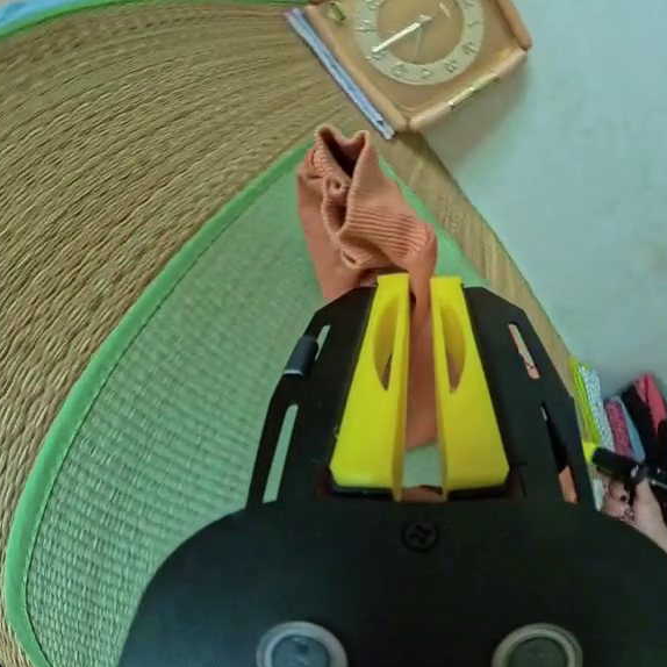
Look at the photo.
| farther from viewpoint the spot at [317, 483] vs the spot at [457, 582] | the spot at [317, 483] |
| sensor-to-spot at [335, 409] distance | 8.1 cm |
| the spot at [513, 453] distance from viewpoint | 6.2 cm |
